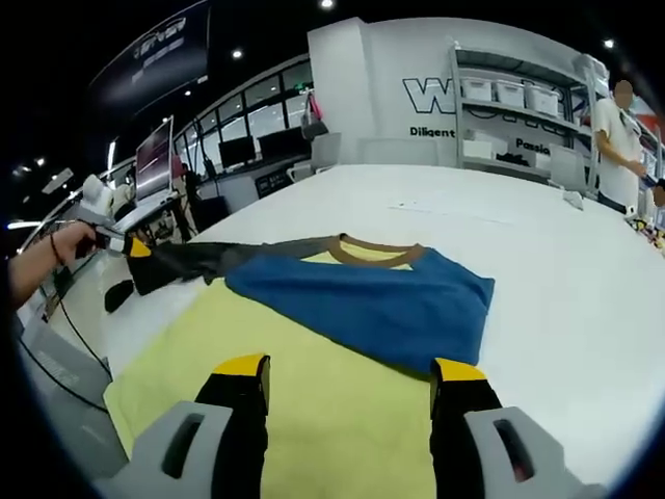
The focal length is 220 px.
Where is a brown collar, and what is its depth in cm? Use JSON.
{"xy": [414, 252], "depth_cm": 28.8}
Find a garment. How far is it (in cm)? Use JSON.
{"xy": [405, 319], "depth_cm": 19.0}
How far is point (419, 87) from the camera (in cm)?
180.1
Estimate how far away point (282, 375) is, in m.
0.159
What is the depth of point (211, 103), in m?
3.016
